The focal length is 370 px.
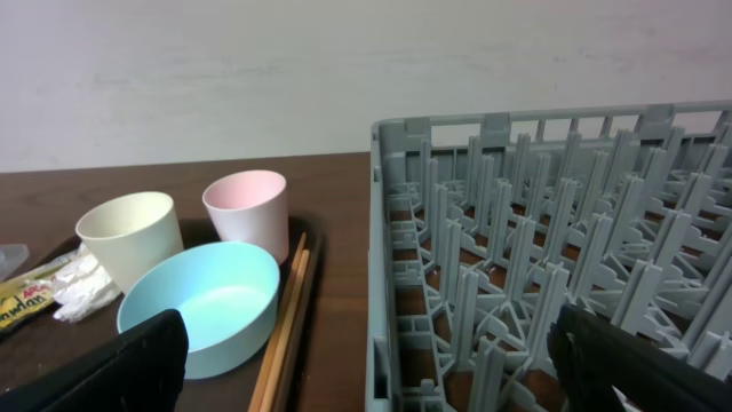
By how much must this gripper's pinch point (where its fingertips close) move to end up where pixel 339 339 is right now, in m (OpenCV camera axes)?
(-0.019, 0.073, 0.201)

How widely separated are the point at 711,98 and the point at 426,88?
437 mm

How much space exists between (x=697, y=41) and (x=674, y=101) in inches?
3.30

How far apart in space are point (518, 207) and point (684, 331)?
0.204 metres

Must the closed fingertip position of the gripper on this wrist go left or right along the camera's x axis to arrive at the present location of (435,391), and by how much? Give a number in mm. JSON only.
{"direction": "right", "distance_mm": 47}

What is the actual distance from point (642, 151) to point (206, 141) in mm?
618

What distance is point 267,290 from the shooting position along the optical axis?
31.1cm

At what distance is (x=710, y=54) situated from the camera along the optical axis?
1.754 ft

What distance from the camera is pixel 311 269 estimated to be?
36.6 centimetres

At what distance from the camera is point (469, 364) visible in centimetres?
25.7

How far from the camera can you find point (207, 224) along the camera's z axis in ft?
1.483

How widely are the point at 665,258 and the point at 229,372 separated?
0.316 m

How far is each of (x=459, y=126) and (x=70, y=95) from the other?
2.017 feet

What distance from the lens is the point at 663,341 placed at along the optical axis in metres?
0.255

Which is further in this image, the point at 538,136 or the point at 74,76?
the point at 74,76

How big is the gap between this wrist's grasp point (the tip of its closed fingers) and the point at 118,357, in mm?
53

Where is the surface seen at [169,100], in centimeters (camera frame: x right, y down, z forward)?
(-31.0, -16.8, 59.3)

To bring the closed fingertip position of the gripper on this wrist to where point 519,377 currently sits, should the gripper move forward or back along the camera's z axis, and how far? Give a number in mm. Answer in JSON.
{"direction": "forward", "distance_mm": 149}

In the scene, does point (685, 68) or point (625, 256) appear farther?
point (685, 68)

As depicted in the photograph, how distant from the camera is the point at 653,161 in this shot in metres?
0.363

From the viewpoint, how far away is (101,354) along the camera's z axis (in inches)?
2.79

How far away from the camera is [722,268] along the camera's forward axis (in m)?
0.263

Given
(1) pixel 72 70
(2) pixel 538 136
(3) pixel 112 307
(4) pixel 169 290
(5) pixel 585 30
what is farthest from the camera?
(1) pixel 72 70

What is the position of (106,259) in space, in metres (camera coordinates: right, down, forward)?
(-0.212, 0.045, 0.305)

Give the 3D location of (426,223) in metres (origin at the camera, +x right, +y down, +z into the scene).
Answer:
(0.069, 0.021, 0.407)

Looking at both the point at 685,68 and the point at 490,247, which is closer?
the point at 490,247

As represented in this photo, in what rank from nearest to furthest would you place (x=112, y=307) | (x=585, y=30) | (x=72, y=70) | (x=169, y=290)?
(x=169, y=290)
(x=112, y=307)
(x=585, y=30)
(x=72, y=70)
